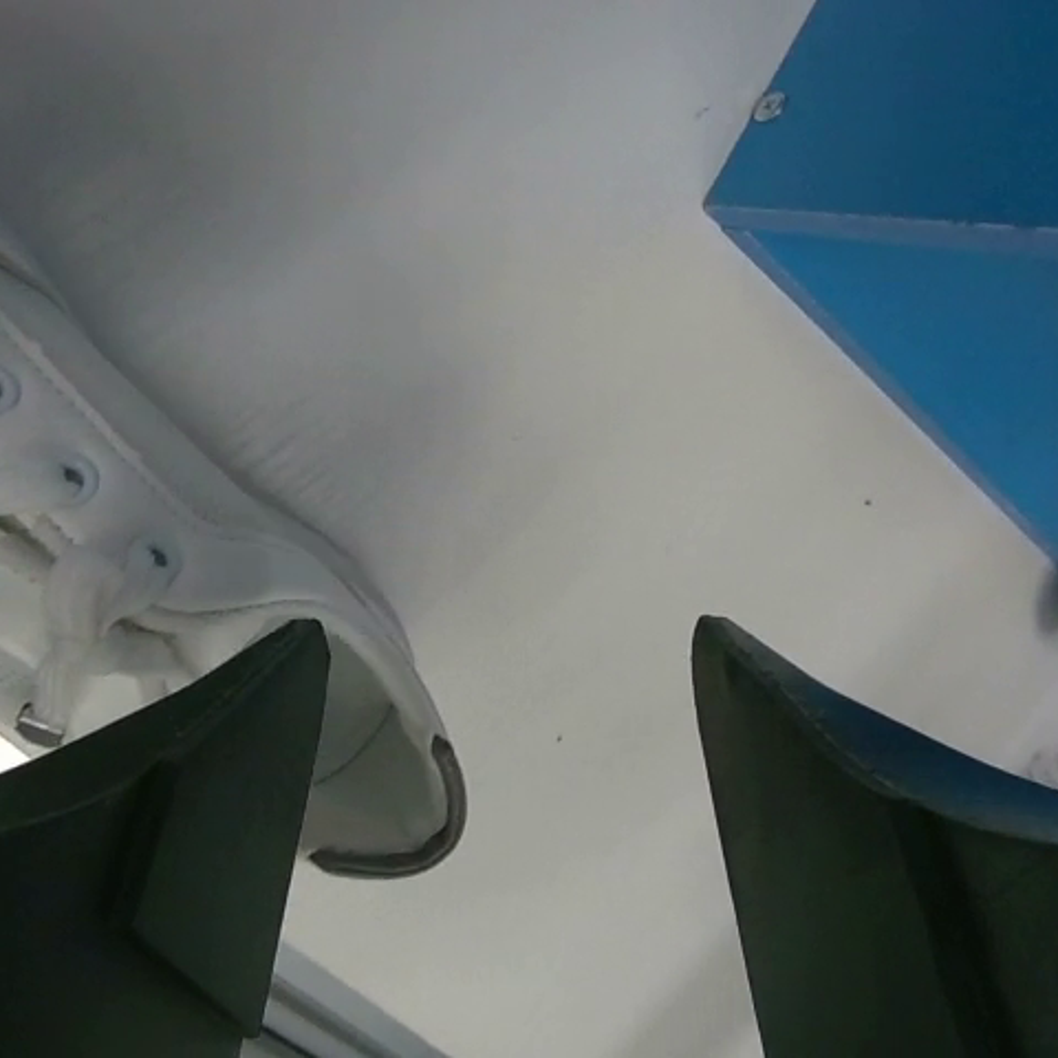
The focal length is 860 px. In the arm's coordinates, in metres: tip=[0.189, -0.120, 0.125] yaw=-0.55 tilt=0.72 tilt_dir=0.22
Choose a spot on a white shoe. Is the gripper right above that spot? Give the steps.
White shoe: at (7, 530)
Spot straight below the gripper: (287, 465)
Offset right in the image ≈ -0.070 m
Offset up in the image ≈ 0.015 m (measured in the arm's xy plane; from this camera angle, the point appears below the landing spot)
Image right, in the arm's axes = (cos(yaw), sin(yaw)) = (cos(-0.55), sin(-0.55)) = (0.853, -0.523)
Image up, in the arm's axes = (-sin(yaw), cos(yaw)) = (0.523, 0.853)
Move = offset right × image right + offset up × image up = -0.070 × (0.853, -0.523) + 0.015 × (0.523, 0.853) = (-0.052, 0.049) m
New position = tip + move = (0.189, -0.120) + (-0.052, 0.049) = (0.137, -0.071) m
Distance to move = √((-0.052)² + 0.049²) = 0.071 m
Lined up (within 0.02 m)? 0.071 ≥ 0.02, so no
